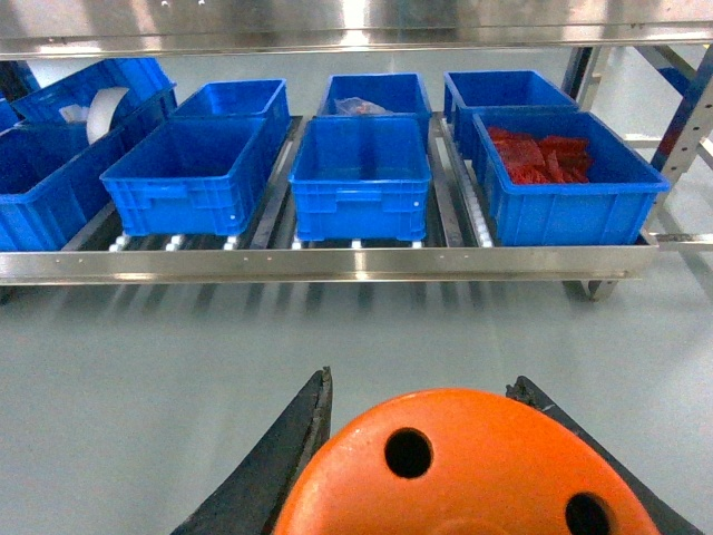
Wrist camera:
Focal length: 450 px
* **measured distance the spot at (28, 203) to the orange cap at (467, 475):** 123 centimetres.
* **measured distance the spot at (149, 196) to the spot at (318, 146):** 53 centimetres.
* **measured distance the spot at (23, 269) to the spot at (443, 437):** 135 centimetres.
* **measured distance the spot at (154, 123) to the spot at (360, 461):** 180 centimetres.
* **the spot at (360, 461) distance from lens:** 7 centimetres.
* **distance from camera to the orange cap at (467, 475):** 6 centimetres.
